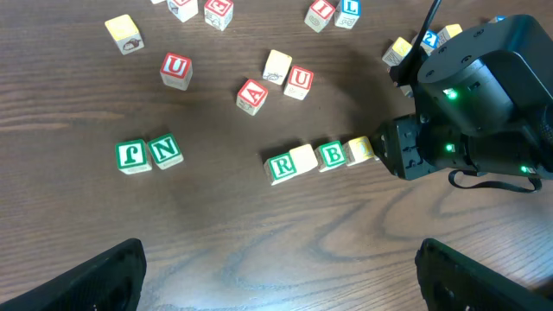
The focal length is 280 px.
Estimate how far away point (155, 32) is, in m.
0.38
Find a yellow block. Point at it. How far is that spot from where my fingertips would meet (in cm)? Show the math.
Where the fingertips would meet: pixel (275, 255), depth ≈ 9.5 cm
Yellow block: pixel (122, 27), depth ≈ 34.2 cm
Ahead = object depth - fingertip depth = 34.2 - 9.5 = 24.7 cm
Right of the fingertips ≈ -19.1 cm
Down from the fingertips ≈ -19.2 cm
Total distance = sqrt(ahead^2 + right^2 + down^2) = sqrt(24.7^2 + (-19.1)^2 + (-19.2)^2) = 36.7 cm
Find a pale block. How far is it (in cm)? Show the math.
Pixel: (279, 60)
Opposite edges: (271, 81), (282, 52)
Size in the image = sqrt((282 - 271)^2 + (81 - 52)^2) = 31 px
Real size ≈ 4.1 cm
Distance = focal length * real size / size in the image = 280 * 4.1 / 31 = 37.0 cm
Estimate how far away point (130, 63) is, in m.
0.36
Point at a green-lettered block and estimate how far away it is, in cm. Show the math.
Pixel: (164, 149)
Opposite edges: (159, 137), (172, 165)
Size in the image = sqrt((172 - 159)^2 + (165 - 137)^2) = 31 px
Real size ≈ 3.6 cm
Distance = focal length * real size / size in the image = 280 * 3.6 / 31 = 32.5 cm
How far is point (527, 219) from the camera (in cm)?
43.4
